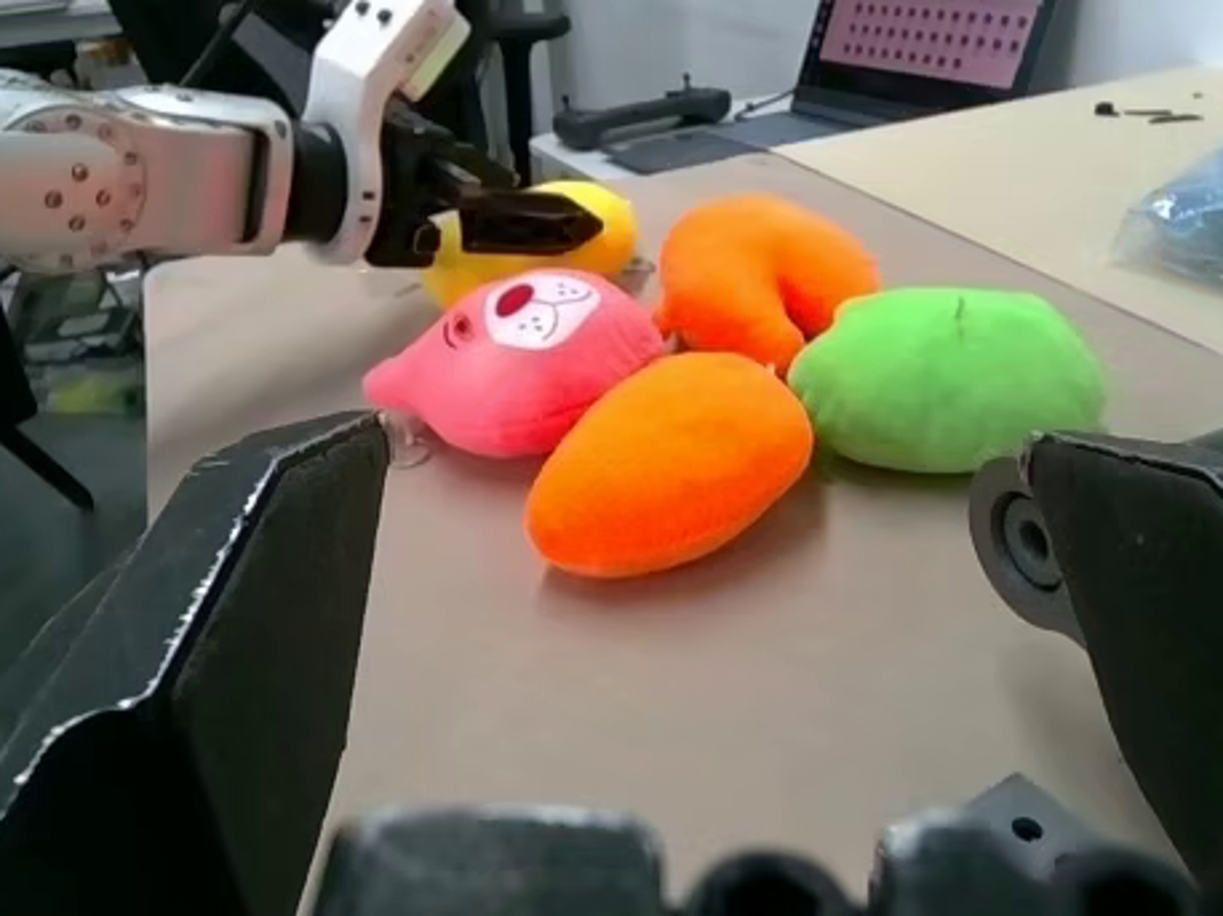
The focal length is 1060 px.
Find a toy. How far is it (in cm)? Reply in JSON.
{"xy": [522, 359], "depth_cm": 36.9}
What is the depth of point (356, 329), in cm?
50.5
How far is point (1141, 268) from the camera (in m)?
0.497
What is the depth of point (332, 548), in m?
0.084
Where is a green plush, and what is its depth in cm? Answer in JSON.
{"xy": [925, 380], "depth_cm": 34.4}
